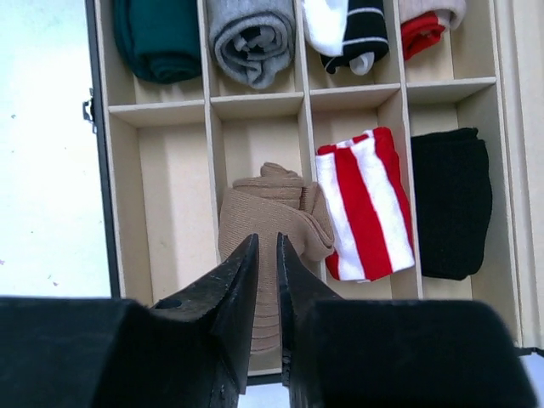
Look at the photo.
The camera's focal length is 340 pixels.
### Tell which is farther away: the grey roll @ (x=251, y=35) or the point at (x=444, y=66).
The point at (x=444, y=66).

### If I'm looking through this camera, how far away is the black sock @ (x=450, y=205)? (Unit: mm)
Roughly 195 mm.

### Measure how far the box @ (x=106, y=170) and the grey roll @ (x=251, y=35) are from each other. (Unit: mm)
Roughly 113 mm.

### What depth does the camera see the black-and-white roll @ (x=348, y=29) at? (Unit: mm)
Roughly 188 mm.

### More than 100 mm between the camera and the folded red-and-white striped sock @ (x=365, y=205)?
Yes.

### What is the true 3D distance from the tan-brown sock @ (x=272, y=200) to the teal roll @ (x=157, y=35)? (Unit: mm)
Roughly 114 mm.

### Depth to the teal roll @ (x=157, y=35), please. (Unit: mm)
Roughly 187 mm.

